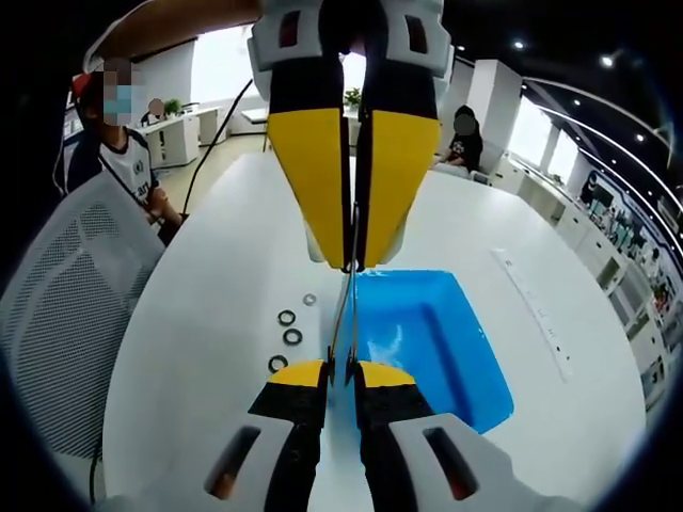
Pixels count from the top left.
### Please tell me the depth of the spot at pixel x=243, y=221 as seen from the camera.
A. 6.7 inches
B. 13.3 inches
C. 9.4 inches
B.

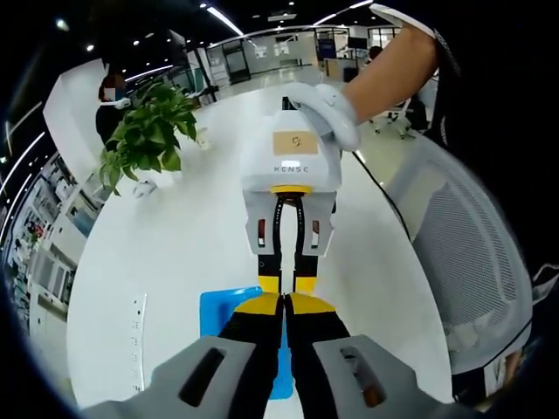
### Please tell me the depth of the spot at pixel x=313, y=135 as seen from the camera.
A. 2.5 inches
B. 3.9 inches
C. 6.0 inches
B.

